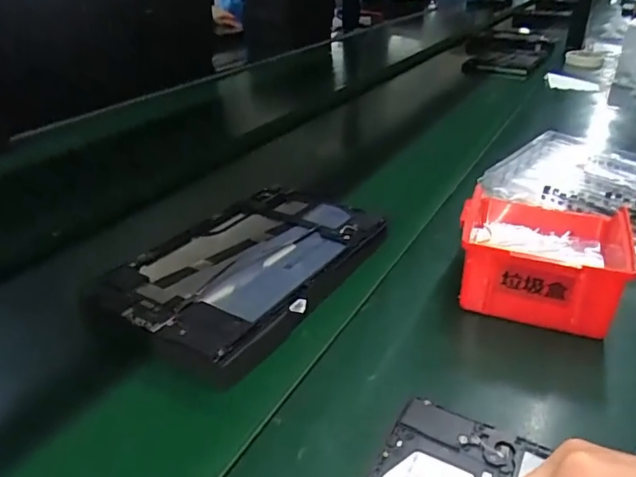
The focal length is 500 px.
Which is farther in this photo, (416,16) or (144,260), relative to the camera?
(416,16)

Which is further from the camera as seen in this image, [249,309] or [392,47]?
[392,47]

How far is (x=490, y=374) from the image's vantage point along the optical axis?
1.178 ft

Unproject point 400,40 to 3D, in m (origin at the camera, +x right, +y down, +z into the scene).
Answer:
(0.249, -0.597, 1.507)

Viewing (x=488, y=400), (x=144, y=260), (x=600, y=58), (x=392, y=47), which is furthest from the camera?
(x=392, y=47)

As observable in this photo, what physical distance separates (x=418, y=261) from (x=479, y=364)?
0.421 feet

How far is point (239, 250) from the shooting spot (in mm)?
460

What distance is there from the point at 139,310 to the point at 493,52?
1.127 metres

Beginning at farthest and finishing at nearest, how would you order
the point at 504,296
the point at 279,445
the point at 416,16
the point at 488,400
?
the point at 416,16 > the point at 504,296 > the point at 488,400 > the point at 279,445

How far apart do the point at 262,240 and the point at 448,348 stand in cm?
19.5

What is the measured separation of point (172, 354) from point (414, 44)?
4.797 ft

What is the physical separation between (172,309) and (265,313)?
7.1 centimetres

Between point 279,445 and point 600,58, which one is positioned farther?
point 600,58

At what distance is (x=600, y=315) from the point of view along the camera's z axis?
360 mm

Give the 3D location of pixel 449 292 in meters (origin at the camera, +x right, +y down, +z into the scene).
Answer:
(0.114, 0.047, 0.428)

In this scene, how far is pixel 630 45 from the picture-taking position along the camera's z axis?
99.3cm

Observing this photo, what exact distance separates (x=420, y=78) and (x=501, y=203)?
0.942 metres

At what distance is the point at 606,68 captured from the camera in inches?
41.89

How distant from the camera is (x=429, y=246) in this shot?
493mm

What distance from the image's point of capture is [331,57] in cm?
128.8

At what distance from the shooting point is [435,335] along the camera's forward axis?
0.385 meters

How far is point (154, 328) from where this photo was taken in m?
0.372

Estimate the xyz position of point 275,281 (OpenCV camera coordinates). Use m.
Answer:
(-0.035, 0.036, 0.426)
